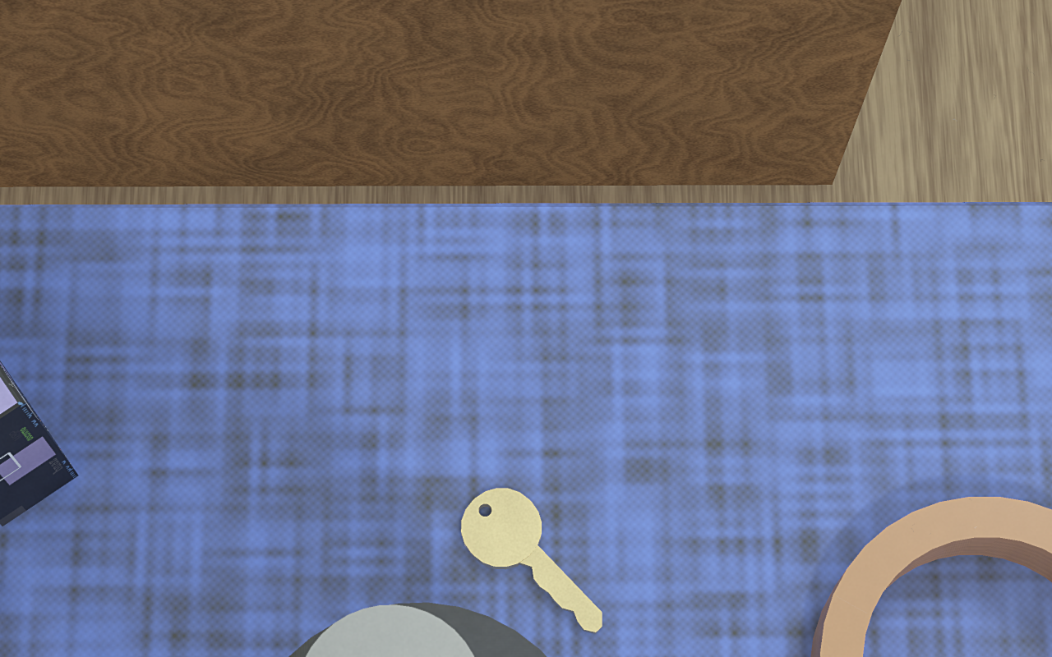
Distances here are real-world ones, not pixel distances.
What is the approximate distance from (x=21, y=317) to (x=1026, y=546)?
0.31 metres

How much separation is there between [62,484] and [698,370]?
19.6 cm

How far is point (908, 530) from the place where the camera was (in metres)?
0.65

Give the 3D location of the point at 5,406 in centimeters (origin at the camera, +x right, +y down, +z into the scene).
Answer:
(-13.9, 2.1, 59.6)

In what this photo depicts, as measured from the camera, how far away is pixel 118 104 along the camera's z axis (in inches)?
59.03

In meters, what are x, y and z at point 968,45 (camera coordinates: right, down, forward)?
(0.335, -0.214, 1.683)

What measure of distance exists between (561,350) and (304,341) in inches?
3.13

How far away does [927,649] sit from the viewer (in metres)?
0.66

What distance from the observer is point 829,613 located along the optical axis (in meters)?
0.64

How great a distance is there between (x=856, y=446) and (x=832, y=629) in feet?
0.22

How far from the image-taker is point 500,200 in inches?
64.56

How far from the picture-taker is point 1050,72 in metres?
1.68

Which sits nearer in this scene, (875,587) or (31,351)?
(875,587)

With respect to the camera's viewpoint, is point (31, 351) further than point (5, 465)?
Yes

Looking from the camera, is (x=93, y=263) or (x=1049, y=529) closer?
(x=1049, y=529)

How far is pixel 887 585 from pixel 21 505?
0.26 meters

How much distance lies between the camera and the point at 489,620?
1.543ft

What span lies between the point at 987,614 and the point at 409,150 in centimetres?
96.6

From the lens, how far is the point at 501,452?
0.68 m

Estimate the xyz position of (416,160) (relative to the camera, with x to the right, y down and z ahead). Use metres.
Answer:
(-0.079, -0.121, 1.596)

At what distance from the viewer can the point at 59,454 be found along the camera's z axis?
0.65 metres
